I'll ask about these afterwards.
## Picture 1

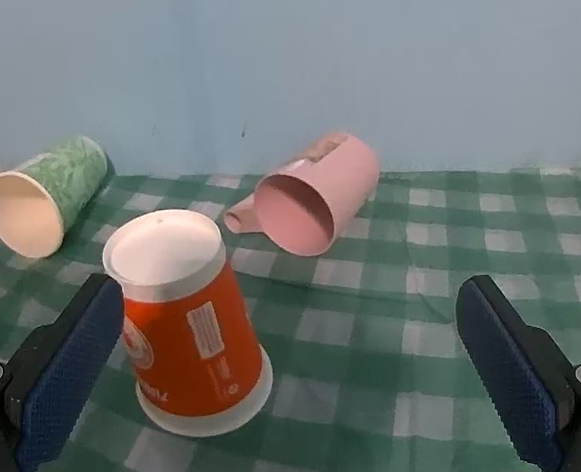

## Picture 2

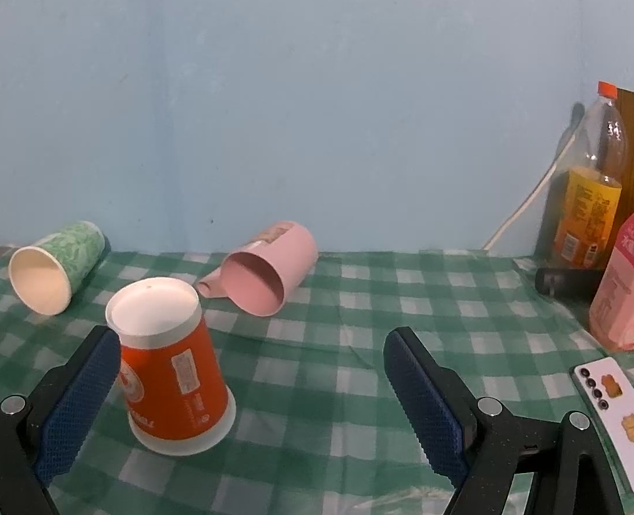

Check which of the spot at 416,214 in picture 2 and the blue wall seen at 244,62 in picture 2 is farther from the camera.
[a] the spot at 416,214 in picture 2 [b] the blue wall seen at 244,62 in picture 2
a

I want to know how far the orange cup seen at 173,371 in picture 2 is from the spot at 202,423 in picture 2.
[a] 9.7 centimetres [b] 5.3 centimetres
b

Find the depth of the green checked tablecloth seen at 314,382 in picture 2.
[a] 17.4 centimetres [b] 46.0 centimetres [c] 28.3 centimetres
c

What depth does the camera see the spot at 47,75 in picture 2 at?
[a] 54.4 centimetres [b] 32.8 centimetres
b

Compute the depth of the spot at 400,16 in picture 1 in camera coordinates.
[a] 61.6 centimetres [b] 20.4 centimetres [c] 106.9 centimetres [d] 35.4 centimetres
d

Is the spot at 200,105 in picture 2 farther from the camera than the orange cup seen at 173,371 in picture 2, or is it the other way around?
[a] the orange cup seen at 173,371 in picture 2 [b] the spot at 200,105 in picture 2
b

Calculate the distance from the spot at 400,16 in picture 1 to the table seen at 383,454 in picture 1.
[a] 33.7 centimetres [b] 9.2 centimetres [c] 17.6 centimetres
a

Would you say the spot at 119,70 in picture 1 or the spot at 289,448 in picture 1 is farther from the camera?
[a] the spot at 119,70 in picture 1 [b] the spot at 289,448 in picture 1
a

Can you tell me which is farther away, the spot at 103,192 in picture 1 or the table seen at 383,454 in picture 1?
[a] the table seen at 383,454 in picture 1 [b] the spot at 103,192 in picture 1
b

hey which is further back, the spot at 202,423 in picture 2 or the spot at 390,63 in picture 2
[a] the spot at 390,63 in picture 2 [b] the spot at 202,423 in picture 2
a

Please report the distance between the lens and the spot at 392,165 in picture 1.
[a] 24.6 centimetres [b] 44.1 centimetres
b

